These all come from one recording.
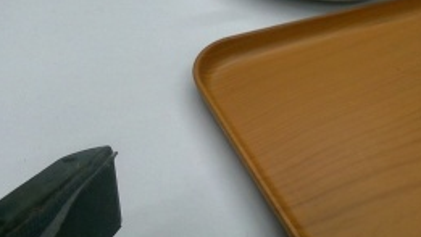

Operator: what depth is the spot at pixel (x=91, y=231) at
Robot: 7.9 cm
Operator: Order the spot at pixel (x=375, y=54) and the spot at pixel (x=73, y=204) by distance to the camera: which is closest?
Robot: The spot at pixel (x=73, y=204)
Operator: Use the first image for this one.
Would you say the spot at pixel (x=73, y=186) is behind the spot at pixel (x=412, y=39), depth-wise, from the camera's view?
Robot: No
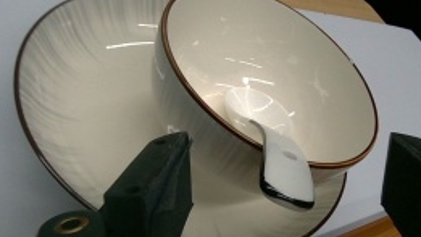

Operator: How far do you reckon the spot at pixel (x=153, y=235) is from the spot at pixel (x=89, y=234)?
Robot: 1.3 cm
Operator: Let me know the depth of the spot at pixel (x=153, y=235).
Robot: 7.3 cm
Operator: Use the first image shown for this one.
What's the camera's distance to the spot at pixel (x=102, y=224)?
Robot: 8.5 cm
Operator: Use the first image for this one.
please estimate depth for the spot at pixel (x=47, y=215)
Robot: 6.6 cm
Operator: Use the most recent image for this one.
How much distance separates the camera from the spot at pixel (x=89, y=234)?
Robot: 6.5 cm
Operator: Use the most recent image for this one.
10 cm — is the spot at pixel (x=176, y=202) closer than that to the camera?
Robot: Yes
